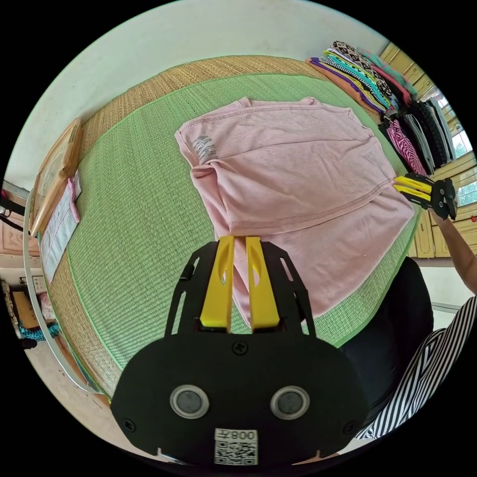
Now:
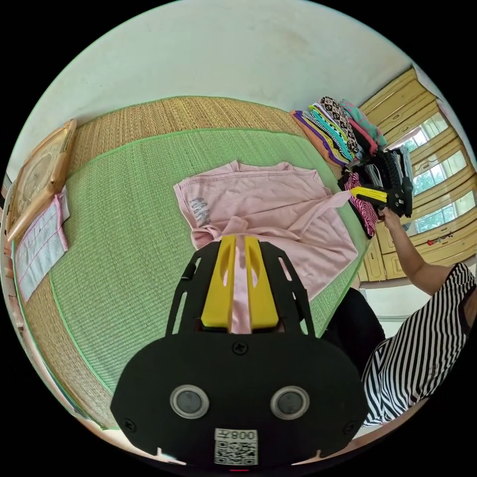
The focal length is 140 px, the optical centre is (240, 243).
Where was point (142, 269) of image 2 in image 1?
[141, 224]
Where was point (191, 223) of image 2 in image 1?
[192, 163]
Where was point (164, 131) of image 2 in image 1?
[164, 94]
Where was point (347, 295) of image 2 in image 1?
[403, 266]
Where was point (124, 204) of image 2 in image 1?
[126, 164]
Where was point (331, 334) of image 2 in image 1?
[381, 316]
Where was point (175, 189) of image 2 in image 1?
[176, 135]
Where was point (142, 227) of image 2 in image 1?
[142, 180]
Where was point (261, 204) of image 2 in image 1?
[284, 136]
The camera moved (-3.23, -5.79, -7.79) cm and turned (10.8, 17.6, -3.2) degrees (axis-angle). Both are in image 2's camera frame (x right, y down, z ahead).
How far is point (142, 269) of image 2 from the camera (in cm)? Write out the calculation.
In image 1: (141, 224)
Lens distortion: too large to triangulate
Estimated depth: about 21.8 cm
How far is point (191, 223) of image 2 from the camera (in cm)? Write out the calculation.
In image 1: (192, 163)
Lens distortion: too large to triangulate
Estimated depth: about 26.1 cm
